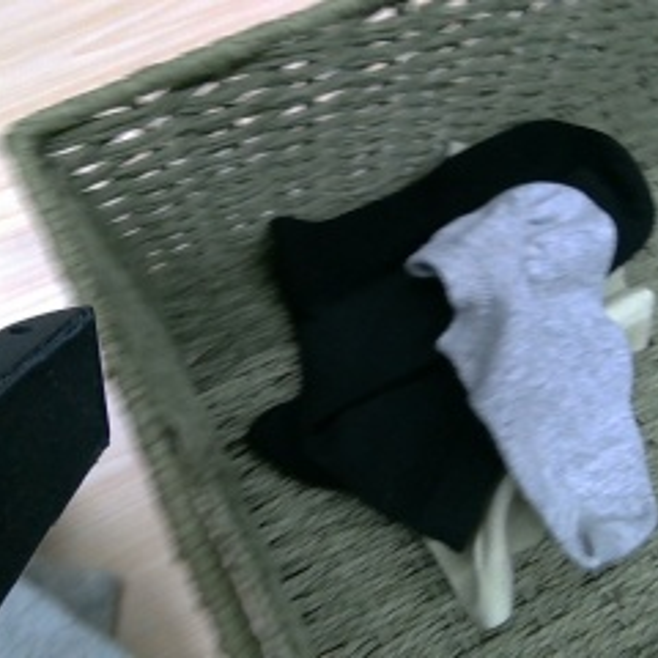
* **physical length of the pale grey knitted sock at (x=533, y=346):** 5.1 in.
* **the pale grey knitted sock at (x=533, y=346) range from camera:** 7.6 in.
